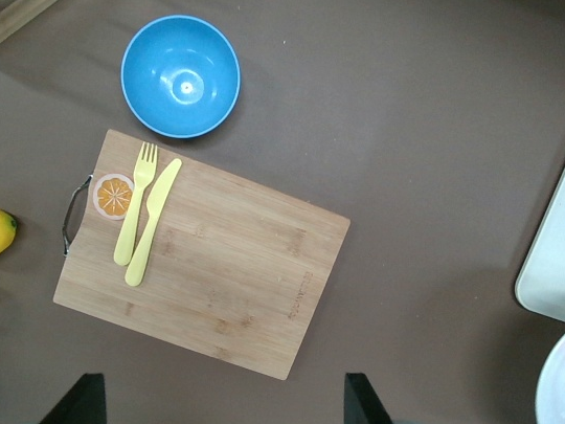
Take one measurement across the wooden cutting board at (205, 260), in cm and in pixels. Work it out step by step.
True size ≈ 32.3 cm
Opposite edges: (84, 216), (317, 301)
Apparent size = √((317 - 84)² + (301 - 216)²) = 248 px
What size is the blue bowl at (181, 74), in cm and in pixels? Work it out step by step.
True size ≈ 13.6 cm
Opposite edges: (181, 16), (181, 137)
Apparent size = 137 - 16 = 121 px
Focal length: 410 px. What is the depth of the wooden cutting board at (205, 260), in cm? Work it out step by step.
Distance from the camera = focal length · true size / apparent size = 410 · 32.3 / 248 = 53.4 cm
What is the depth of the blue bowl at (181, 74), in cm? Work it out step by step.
Distance from the camera = focal length · true size / apparent size = 410 · 13.6 / 121 = 46.1 cm
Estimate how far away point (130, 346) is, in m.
0.554
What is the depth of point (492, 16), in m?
0.515
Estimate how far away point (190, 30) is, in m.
0.472
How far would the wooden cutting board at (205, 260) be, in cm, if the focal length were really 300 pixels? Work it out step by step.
Distance from the camera = focal length · true size / apparent size = 300 · 32.3 / 248 = 39.1 cm
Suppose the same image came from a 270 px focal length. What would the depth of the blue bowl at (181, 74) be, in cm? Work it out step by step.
Distance from the camera = focal length · true size / apparent size = 270 · 13.6 / 121 = 30.3 cm
